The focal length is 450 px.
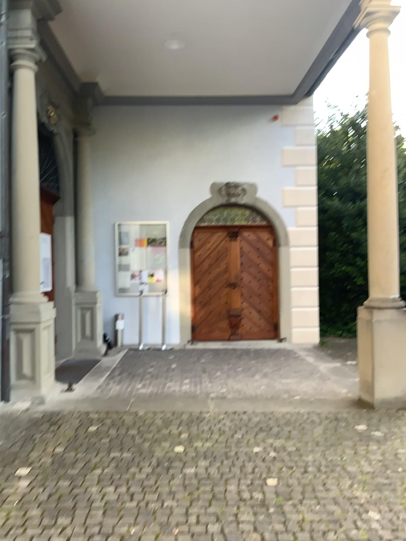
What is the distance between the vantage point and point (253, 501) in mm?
2752

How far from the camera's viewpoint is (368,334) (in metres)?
4.17

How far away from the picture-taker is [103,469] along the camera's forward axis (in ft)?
10.4

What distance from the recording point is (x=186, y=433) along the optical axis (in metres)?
3.93

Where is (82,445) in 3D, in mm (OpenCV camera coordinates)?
(-951, 1443, 3596)

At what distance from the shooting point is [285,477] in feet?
10.1

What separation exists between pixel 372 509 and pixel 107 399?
9.61 feet

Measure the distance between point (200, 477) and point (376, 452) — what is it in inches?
57.7

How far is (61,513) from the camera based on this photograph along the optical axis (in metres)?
2.57

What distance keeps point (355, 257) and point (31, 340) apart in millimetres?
3450

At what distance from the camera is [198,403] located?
4.78 metres

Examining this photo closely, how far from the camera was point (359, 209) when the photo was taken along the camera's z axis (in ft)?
15.4

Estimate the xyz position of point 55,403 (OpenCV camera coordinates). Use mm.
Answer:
(-1482, 1402, 4555)

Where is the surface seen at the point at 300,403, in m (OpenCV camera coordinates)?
(1.04, 1.47, 4.78)

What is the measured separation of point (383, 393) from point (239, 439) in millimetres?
1473

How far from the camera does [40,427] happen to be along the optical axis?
4004 millimetres
